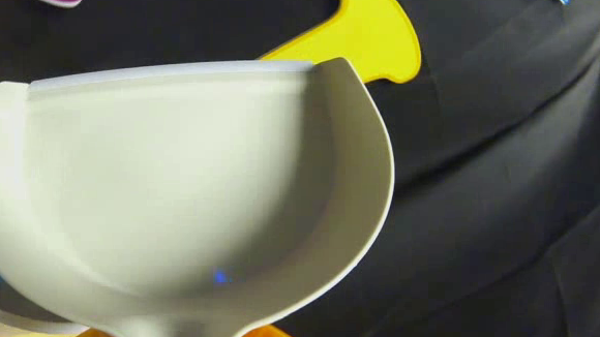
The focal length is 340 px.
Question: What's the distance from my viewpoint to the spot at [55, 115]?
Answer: 0.143 metres

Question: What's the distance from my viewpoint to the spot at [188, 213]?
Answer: 0.148 metres

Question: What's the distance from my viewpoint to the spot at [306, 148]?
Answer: 0.172 metres

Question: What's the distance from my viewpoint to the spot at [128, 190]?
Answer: 0.144 metres

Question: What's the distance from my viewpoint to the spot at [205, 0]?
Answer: 0.241 metres

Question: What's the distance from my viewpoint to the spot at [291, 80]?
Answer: 0.179 metres

